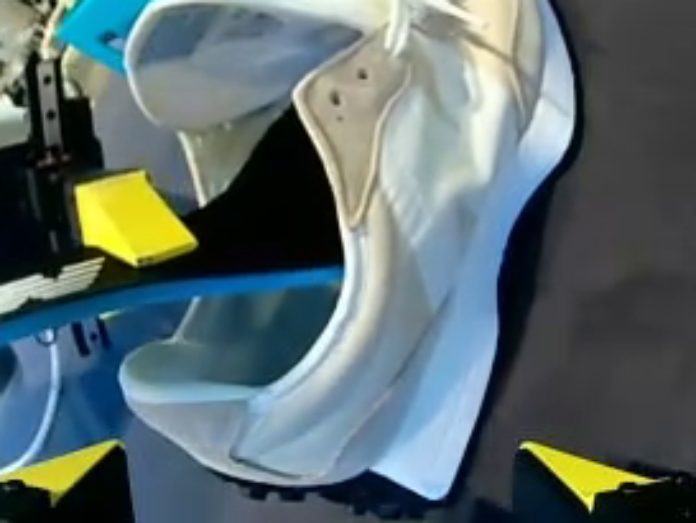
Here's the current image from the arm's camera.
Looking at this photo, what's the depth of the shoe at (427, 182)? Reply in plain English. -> The depth of the shoe at (427, 182) is 6.7 in.
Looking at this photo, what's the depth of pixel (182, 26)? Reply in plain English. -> The depth of pixel (182, 26) is 5.7 in.
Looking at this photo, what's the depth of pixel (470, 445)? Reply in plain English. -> The depth of pixel (470, 445) is 7.9 in.
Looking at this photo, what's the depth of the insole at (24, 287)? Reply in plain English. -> The depth of the insole at (24, 287) is 5.1 in.
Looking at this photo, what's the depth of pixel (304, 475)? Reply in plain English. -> The depth of pixel (304, 475) is 6.6 in.
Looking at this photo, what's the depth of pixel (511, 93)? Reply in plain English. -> The depth of pixel (511, 93) is 7.7 in.
